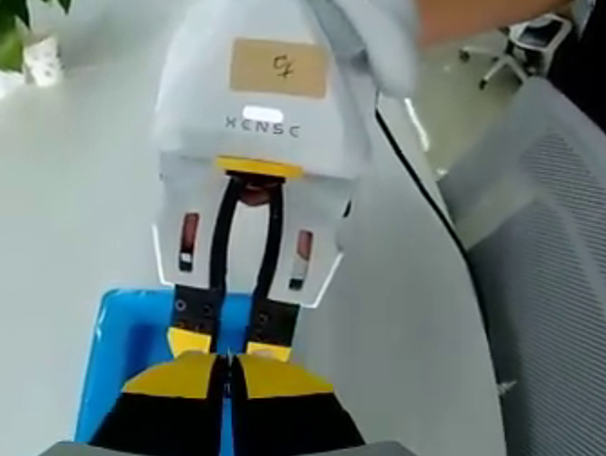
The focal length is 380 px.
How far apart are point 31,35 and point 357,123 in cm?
53.1

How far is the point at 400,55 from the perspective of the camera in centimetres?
9.5

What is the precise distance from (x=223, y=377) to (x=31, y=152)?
0.426m

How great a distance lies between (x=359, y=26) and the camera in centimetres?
9.3

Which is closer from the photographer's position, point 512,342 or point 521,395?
point 521,395

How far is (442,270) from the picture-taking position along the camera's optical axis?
1.108ft

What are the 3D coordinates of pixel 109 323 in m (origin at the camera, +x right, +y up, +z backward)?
(-0.129, -0.069, -0.233)

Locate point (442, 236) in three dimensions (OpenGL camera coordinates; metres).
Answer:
(0.138, -0.011, -0.361)

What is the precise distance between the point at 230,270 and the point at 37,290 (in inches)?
7.01

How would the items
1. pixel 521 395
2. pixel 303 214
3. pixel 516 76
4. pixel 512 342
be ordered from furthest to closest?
pixel 516 76, pixel 512 342, pixel 521 395, pixel 303 214

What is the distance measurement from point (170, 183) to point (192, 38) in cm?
7.6

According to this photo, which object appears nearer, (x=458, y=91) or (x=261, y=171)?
(x=261, y=171)

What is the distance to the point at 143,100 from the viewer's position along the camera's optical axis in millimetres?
448

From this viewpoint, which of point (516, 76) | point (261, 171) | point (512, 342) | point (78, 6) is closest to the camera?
point (261, 171)

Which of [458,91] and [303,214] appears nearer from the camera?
[303,214]

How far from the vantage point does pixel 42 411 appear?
22.0cm

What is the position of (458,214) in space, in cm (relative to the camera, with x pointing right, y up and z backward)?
(17.5, 1.1, -40.4)

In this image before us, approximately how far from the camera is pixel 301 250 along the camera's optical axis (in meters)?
0.169

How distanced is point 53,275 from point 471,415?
1.232ft

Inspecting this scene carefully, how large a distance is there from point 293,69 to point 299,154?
0.022 meters

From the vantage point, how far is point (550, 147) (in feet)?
0.998

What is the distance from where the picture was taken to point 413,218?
371 mm

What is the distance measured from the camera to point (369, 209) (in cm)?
37.3
